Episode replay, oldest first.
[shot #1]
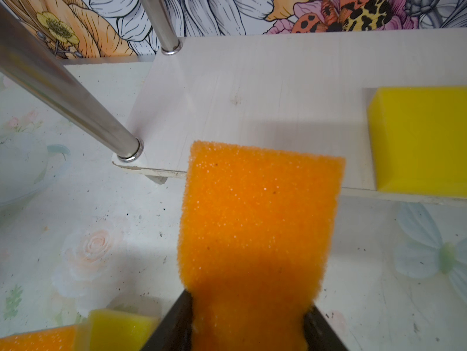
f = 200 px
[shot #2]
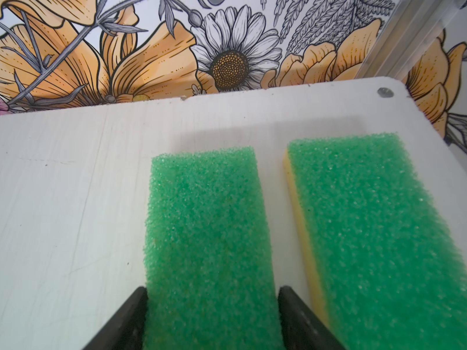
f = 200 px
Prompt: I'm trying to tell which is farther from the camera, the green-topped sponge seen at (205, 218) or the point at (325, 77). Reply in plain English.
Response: In terms of distance to the camera, between the green-topped sponge seen at (205, 218) and the point at (325, 77) the larger belongs to the point at (325, 77).

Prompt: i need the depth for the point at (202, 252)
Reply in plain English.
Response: Seen from the camera, the point at (202, 252) lies at a depth of 0.096 m.

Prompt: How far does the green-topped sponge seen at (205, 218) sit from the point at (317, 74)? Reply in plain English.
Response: The green-topped sponge seen at (205, 218) lies at a distance from the point at (317, 74) of about 0.298 m.

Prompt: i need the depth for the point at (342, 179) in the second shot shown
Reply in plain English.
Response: Measured from the camera, the point at (342, 179) in the second shot shown is 0.120 m away.

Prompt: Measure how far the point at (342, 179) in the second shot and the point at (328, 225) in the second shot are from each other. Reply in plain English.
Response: The actual distance between the point at (342, 179) in the second shot and the point at (328, 225) in the second shot is close to 0.028 m.

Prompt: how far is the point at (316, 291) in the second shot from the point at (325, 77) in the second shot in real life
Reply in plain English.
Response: As the crow flies, the point at (325, 77) in the second shot to the point at (316, 291) in the second shot is 0.305 m.

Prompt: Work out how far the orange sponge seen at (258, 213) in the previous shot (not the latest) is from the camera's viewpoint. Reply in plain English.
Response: The photo places the orange sponge seen at (258, 213) in the previous shot (not the latest) at a depth of 0.081 m.

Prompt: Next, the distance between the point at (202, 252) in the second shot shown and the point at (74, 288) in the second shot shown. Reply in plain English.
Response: The distance of the point at (202, 252) in the second shot shown from the point at (74, 288) in the second shot shown is about 0.084 m.

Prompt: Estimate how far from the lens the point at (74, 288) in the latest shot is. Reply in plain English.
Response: The camera is separated from the point at (74, 288) in the latest shot by 0.105 m.

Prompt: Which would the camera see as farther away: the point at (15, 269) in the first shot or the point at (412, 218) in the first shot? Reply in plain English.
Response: Of the point at (15, 269) in the first shot and the point at (412, 218) in the first shot, the more distant from the viewpoint is the point at (15, 269) in the first shot.

